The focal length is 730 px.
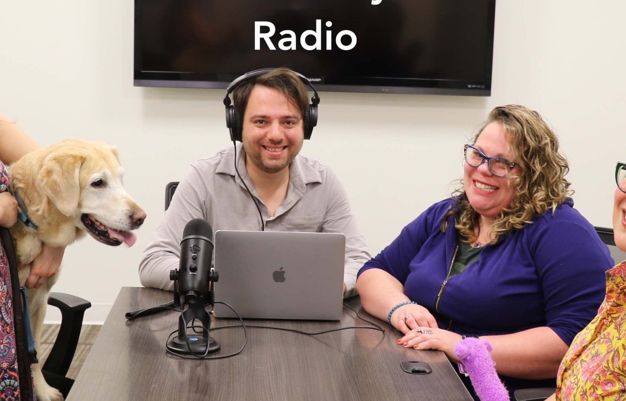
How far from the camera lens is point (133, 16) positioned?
150 inches

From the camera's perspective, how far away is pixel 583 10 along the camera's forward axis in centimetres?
392

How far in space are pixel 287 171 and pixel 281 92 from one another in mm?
255

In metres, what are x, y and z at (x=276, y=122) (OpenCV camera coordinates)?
(-0.11, -0.23, 2.19)

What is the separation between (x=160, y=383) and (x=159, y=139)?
105 inches

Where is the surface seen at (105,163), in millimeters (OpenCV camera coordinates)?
(-552, -99, 1926)

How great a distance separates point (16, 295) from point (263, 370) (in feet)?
2.03

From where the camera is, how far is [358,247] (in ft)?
7.50

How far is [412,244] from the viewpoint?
2.09 meters

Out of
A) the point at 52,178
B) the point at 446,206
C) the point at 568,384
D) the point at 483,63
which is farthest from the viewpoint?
the point at 483,63

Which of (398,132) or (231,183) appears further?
(398,132)

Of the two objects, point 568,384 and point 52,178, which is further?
point 52,178

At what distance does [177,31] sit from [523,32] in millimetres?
1834

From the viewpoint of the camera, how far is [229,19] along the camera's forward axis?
148 inches

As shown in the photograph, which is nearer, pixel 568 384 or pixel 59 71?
pixel 568 384

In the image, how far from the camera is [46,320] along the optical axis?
4000 mm

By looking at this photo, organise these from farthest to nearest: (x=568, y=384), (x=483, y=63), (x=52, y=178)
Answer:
(x=483, y=63), (x=52, y=178), (x=568, y=384)

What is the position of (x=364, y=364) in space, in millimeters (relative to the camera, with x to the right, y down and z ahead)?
(109, 347, 1553)

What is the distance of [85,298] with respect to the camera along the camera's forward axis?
411 cm

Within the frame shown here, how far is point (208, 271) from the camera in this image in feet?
5.08

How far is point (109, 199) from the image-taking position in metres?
1.89

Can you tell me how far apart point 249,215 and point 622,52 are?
8.67 feet

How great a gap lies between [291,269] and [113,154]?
0.64m
